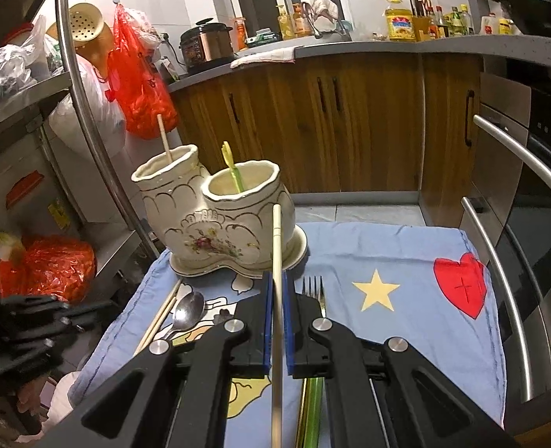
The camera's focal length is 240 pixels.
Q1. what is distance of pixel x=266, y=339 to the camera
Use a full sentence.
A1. The distance from the camera to pixel x=266, y=339 is 72 millimetres.

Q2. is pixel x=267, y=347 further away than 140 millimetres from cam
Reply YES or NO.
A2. NO

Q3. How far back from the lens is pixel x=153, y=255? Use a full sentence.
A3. The estimated depth of pixel x=153, y=255 from the camera is 596 millimetres.

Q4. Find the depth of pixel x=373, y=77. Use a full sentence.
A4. From the viewpoint of this photo, pixel x=373, y=77 is 771 millimetres away.

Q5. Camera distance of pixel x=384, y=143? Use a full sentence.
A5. The range from the camera to pixel x=384, y=143 is 936 millimetres.

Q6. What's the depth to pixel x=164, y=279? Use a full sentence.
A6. Pixel x=164, y=279 sits 312 millimetres from the camera.

